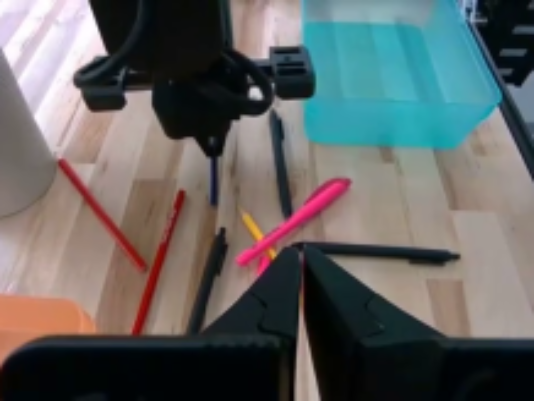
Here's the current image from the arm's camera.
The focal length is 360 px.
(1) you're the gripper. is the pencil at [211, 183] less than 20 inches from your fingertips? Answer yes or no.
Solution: Yes
